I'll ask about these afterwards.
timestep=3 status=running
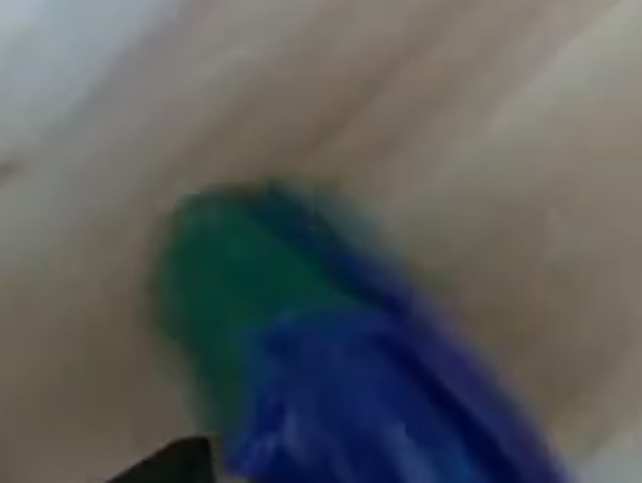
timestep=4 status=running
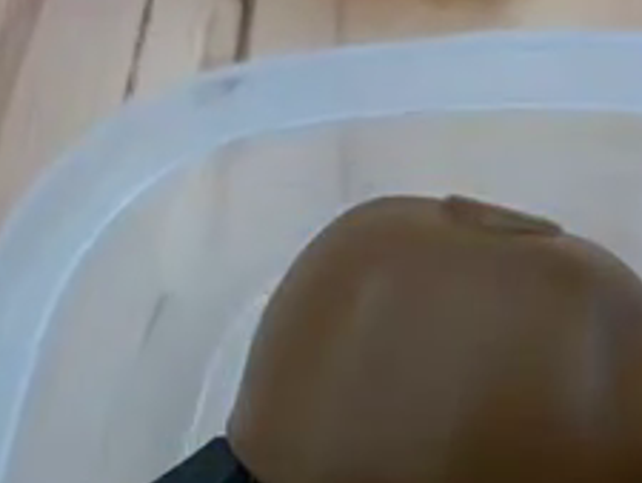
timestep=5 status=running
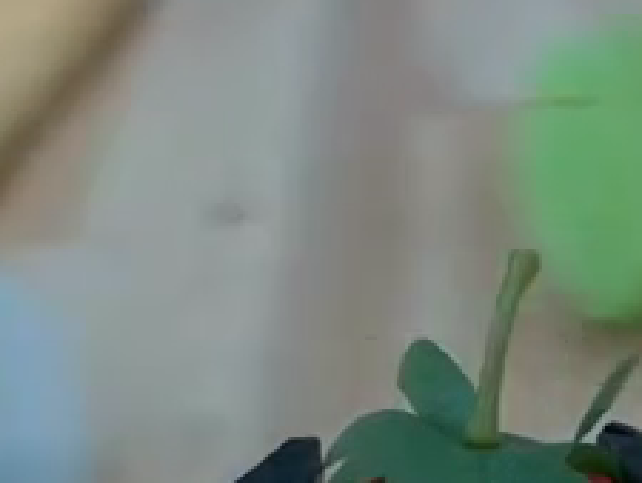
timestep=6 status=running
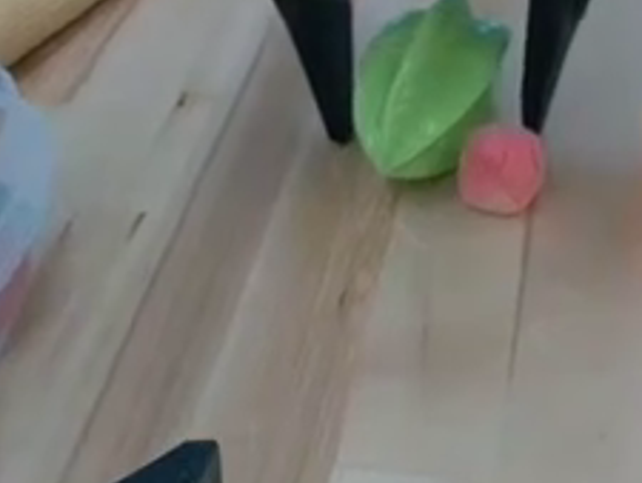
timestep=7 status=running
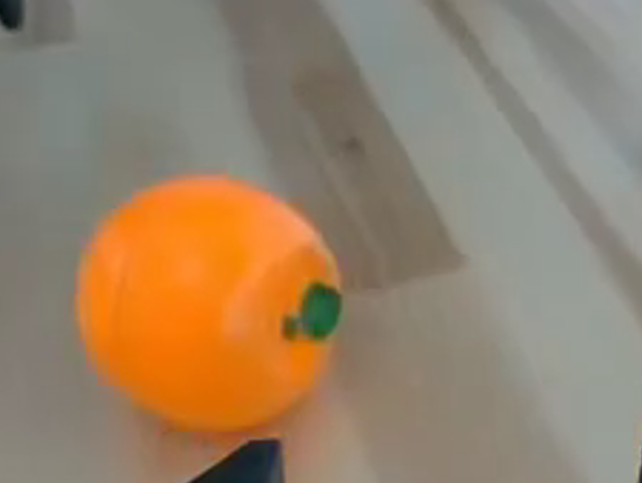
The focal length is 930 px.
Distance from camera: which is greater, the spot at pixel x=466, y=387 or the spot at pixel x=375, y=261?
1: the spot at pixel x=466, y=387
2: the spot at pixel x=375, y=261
2
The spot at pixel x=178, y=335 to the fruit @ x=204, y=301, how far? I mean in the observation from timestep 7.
0.9 cm
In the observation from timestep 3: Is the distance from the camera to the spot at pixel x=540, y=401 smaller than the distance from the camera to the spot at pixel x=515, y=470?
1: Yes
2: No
2
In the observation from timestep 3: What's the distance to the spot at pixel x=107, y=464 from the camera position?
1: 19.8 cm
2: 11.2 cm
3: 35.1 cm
2
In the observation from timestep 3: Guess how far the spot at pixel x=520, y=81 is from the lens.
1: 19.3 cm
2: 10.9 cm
2
